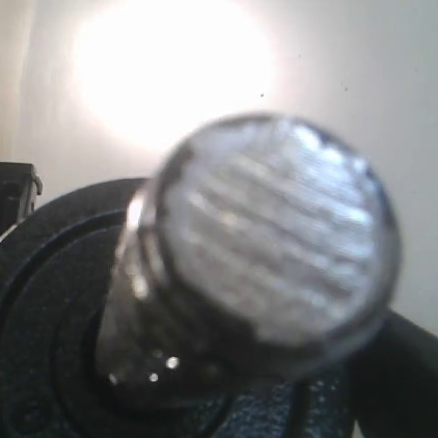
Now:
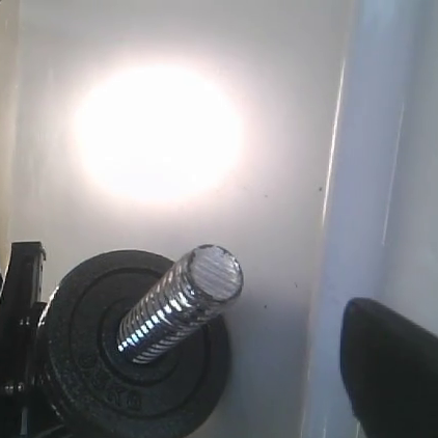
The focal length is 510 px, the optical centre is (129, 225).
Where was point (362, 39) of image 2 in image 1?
out of view
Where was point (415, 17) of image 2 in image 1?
out of view
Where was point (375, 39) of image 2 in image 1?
out of view
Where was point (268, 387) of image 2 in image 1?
on the gripper
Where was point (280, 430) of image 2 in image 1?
on the gripper
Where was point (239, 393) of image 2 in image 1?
on the gripper
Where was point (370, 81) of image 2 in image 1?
out of view
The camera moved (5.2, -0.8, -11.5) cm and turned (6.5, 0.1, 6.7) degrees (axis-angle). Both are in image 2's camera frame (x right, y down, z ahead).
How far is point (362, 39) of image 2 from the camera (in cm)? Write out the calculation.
In image 1: out of view, so can't triangulate
Depth ≈ 16.3 cm
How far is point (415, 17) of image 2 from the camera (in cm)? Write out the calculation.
In image 1: out of view, so can't triangulate
Depth ≈ 14.8 cm
